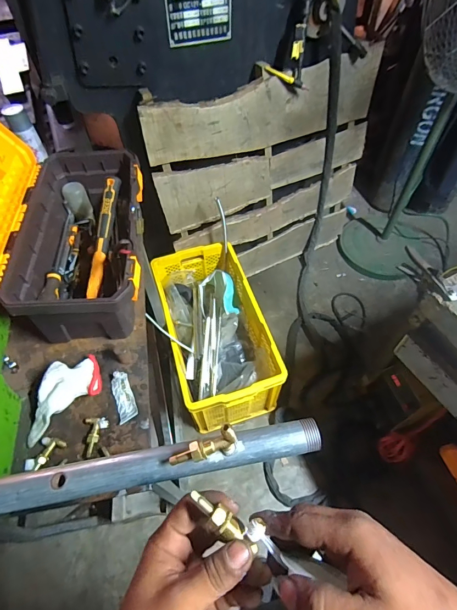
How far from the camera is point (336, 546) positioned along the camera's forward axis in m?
0.227

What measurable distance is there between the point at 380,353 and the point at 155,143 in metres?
1.183

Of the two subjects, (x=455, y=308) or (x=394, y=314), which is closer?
(x=455, y=308)

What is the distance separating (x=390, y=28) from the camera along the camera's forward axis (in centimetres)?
218.3

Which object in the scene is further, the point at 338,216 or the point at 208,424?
the point at 338,216

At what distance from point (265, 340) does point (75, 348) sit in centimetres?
73.5

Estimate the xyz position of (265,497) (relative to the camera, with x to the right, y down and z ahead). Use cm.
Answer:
(13.1, 67.9, 121.3)

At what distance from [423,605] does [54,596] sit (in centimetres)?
126.5

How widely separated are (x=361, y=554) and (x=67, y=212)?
2.734ft

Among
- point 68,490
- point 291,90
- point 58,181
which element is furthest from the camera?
point 291,90

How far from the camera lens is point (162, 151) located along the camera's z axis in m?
1.166

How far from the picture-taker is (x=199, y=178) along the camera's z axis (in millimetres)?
1280

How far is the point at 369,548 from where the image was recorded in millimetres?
218

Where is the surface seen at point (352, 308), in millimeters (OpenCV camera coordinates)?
(610, 18, 1687)

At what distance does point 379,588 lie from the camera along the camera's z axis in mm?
202

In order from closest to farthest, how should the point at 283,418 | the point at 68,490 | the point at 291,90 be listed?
the point at 68,490, the point at 291,90, the point at 283,418

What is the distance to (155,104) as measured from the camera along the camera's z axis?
106.1cm

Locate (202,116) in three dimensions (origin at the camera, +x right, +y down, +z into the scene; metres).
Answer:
(-0.084, -0.618, 1.131)

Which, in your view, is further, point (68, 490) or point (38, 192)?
point (38, 192)

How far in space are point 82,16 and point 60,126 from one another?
40.7cm

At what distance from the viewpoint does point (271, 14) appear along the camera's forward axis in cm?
105.6

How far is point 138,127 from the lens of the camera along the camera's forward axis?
1.149 metres

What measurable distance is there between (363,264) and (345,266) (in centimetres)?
9.4
